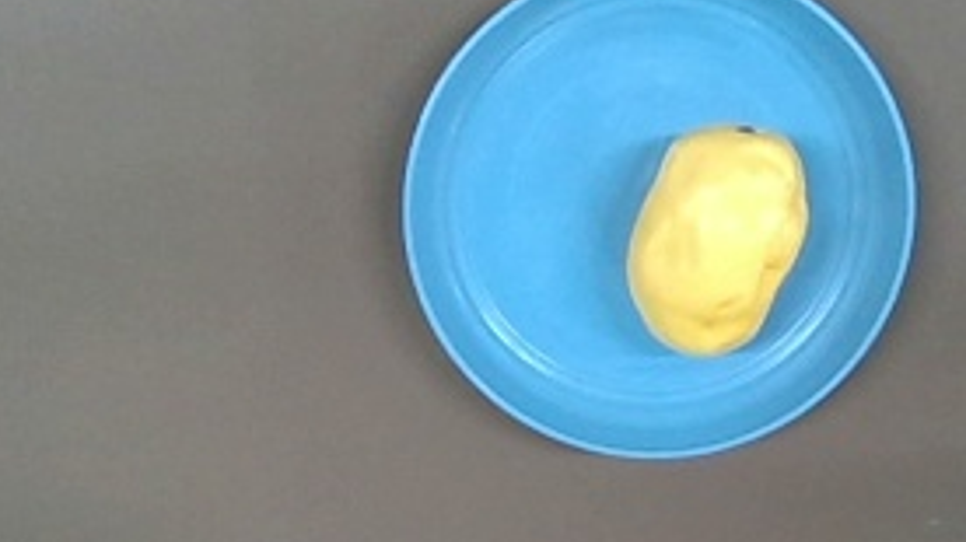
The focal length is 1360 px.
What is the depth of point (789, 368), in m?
0.548
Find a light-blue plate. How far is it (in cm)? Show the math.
Pixel: (551, 124)
Endpoints: (404, 206), (915, 206)
Apparent size = 915 - 404 = 511 px
Physical size ~ 19.9 cm
Depth = focal length * physical size / apparent size = 1360 * 19.9 / 511 = 53.0 cm
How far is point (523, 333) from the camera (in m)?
0.555
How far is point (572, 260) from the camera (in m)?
0.547
